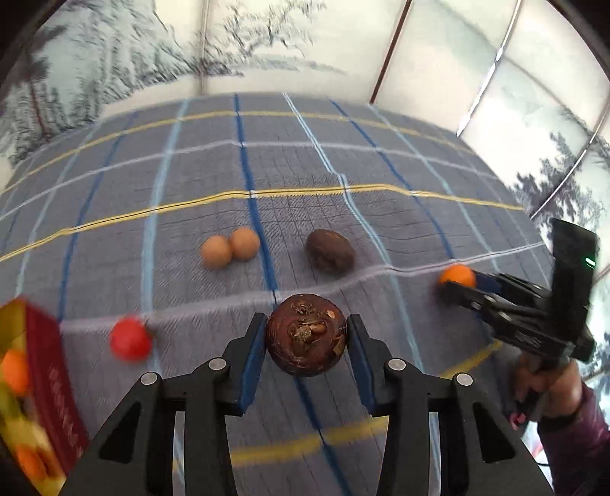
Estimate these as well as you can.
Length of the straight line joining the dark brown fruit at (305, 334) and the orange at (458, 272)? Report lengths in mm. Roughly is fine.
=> 171mm
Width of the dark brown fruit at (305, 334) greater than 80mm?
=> no
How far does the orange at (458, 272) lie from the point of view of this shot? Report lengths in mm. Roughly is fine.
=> 189mm
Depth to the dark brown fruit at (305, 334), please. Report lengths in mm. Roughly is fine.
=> 101mm
